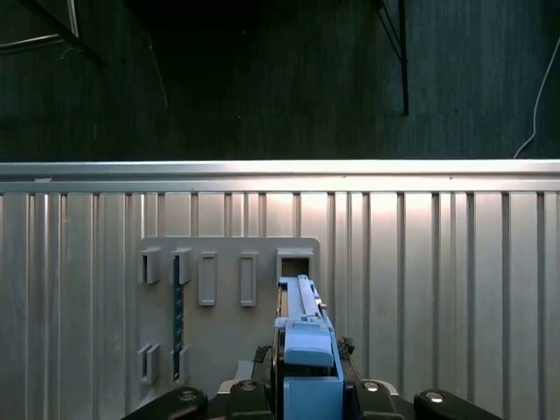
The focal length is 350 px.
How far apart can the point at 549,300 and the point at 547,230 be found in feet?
0.259

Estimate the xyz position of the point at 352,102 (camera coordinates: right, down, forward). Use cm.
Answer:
(24.6, -37.6, 117.3)

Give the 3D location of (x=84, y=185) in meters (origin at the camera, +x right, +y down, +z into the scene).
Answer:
(-0.229, -0.033, 0.403)

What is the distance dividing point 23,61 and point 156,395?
138.5 cm

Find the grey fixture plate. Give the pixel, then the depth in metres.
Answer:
(228, 290), 0.390 metres

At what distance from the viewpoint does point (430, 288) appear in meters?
0.391

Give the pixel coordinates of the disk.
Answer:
(306, 351)

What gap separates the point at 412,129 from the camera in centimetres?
116.3

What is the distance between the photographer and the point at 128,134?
1.223 meters

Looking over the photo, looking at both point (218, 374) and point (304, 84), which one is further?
point (304, 84)

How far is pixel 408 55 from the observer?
1.171m

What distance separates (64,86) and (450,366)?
1.433m

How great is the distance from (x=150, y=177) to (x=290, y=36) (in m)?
0.993

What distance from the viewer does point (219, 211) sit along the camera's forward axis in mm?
400

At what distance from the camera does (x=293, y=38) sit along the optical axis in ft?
3.908

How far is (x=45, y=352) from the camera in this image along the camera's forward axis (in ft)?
1.337

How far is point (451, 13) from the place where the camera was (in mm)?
1172

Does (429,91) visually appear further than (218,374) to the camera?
Yes

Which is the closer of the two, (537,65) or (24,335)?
(24,335)
